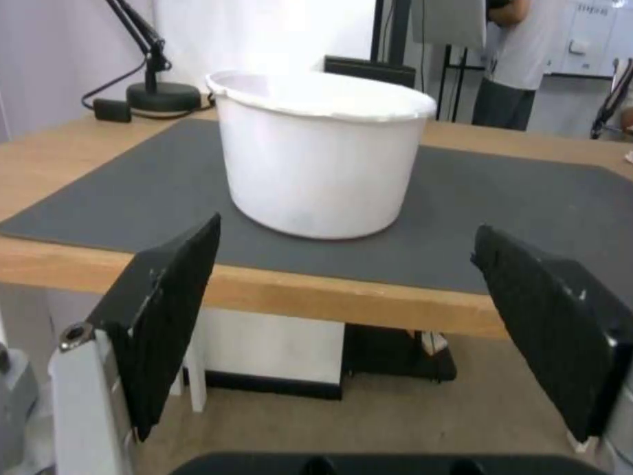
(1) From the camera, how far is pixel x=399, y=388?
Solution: 124.0 cm
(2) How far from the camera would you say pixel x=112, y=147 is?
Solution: 47.1 cm
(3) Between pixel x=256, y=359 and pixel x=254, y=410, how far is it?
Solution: 12.5 cm
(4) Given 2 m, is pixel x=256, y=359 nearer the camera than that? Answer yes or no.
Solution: yes
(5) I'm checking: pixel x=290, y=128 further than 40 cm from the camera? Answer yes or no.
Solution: no
